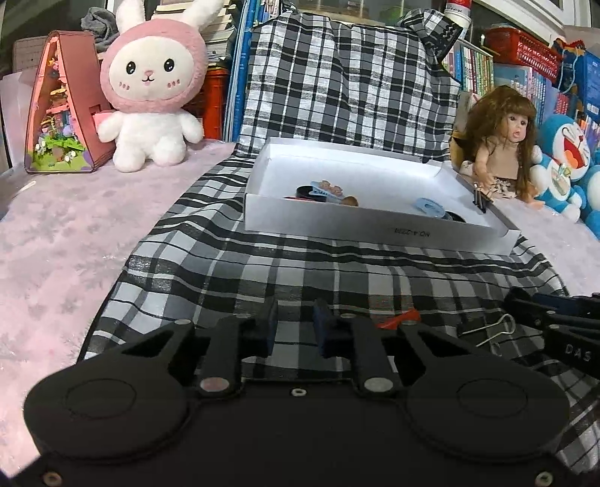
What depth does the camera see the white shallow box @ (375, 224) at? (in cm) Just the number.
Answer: 24.1
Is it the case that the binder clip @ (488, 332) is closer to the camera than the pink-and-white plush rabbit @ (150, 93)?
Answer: Yes.
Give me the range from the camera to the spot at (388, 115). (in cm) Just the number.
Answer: 44.7
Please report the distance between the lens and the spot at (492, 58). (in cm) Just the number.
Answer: 49.6
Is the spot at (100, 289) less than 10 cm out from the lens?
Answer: No.
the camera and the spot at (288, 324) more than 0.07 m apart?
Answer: Yes.
